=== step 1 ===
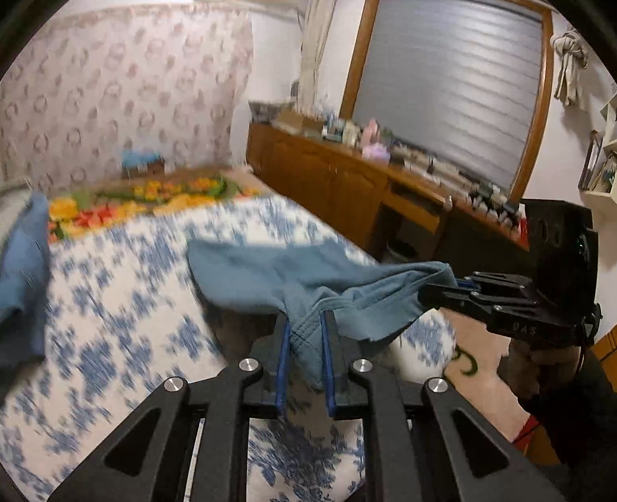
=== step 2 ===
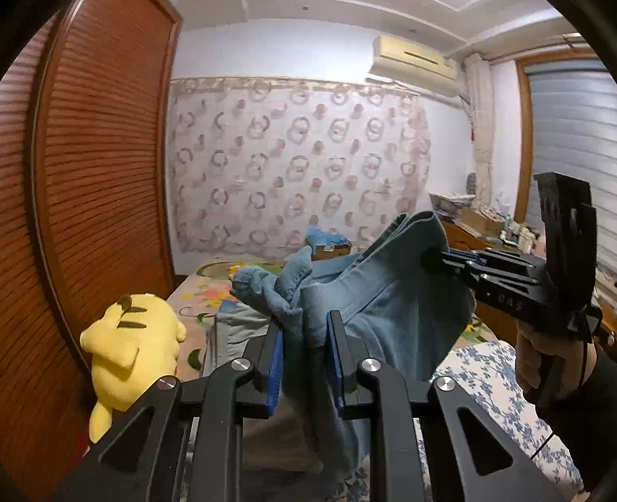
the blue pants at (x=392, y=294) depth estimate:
163 millimeters
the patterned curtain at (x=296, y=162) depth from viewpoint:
1851 millimeters
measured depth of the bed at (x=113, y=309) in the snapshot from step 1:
215 millimeters
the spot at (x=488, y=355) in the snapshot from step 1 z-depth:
522 millimeters
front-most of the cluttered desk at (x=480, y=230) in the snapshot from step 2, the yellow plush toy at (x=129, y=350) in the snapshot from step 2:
The yellow plush toy
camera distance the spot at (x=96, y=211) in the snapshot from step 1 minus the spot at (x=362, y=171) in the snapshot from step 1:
-640 millimeters
